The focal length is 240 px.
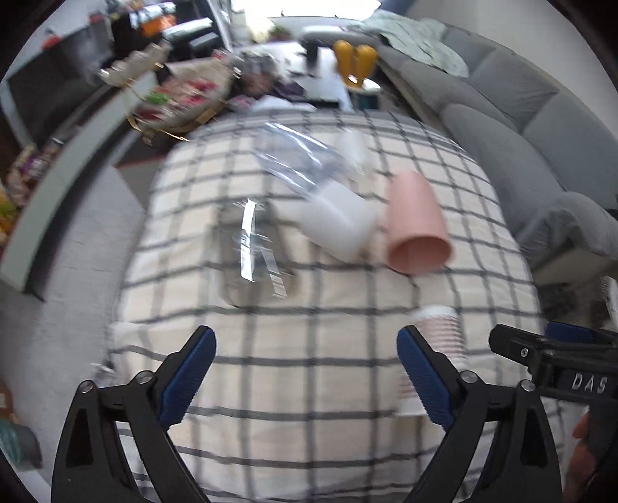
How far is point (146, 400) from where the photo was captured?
0.054 m

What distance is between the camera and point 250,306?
9.04 inches

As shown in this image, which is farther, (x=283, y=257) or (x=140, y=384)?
(x=283, y=257)

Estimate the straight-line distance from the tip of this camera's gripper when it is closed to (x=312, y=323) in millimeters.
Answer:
97

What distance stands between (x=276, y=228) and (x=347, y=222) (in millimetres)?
94

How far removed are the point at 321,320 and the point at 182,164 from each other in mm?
326

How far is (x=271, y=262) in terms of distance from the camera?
0.252 metres

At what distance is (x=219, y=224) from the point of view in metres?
0.272

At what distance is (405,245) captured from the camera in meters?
0.243

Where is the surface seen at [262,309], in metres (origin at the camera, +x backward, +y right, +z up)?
(-0.229, -0.043, -0.046)

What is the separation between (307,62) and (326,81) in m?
0.323

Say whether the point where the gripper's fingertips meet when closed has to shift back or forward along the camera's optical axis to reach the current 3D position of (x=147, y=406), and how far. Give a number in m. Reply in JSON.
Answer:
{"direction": "back", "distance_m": 0.079}

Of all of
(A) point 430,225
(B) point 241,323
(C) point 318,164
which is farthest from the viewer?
(C) point 318,164

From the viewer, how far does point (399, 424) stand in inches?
6.96

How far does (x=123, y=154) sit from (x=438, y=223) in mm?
792

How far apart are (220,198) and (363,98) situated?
1.242m

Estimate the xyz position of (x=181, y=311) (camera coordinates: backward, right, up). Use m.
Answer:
(-0.222, -0.131, -0.051)

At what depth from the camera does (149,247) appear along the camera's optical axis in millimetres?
257

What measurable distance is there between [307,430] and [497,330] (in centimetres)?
17.5

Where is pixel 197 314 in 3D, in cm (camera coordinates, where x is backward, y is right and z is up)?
(-22.2, -11.2, -5.3)

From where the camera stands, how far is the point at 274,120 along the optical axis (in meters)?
0.384

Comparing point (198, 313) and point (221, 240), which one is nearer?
point (198, 313)

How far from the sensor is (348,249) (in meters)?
0.218

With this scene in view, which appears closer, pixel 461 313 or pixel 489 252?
pixel 461 313

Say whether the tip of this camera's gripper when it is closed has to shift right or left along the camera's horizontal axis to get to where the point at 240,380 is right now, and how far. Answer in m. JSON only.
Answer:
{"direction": "left", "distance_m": 0.061}

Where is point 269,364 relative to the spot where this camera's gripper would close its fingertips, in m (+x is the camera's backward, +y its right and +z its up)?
(-0.074, -0.034, -0.059)

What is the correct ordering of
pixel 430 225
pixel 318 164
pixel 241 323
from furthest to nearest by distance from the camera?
pixel 318 164 > pixel 241 323 > pixel 430 225
